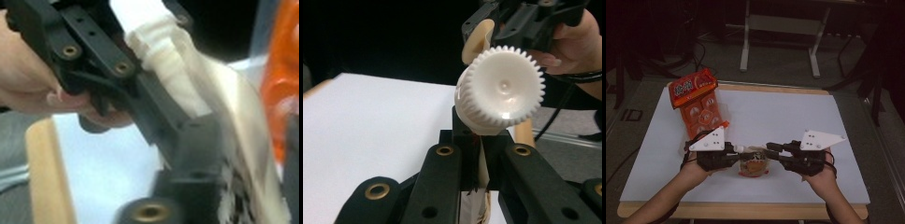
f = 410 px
Of the cap located at column 138, row 6 and pixel column 76, row 213, is the latter farther from the camera? Write 1 for yes and 0 for no.
1
how far away is pixel column 140, row 110 from the camera in this shot
A rough figure will do. Reply in plain English.
It's 6 inches away.
Estimate the distance from the camera to pixel column 57, row 130. A rough figure will do. Reply in plain English.
21 inches from the camera.
